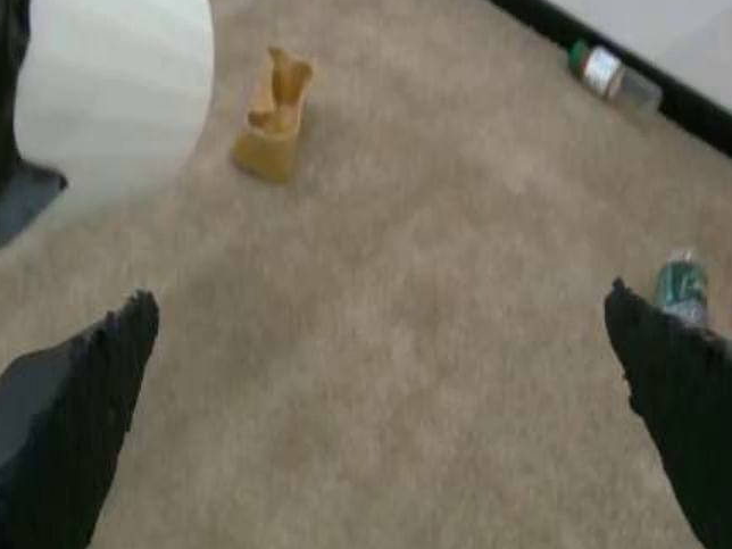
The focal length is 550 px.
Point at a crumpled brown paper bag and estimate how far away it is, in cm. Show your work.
Position in the image: (276, 114)
Edge pixels: (249, 106), (301, 124)
Span in the image = sqrt((301 - 249)^2 + (124 - 106)^2) = 55 px
True span: about 7.4 cm
Depth = focal length * true span / span in the image = 550 * 7.4 / 55 = 74.0 cm
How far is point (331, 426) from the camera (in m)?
0.608
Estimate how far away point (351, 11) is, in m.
1.074
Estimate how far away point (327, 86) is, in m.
0.937
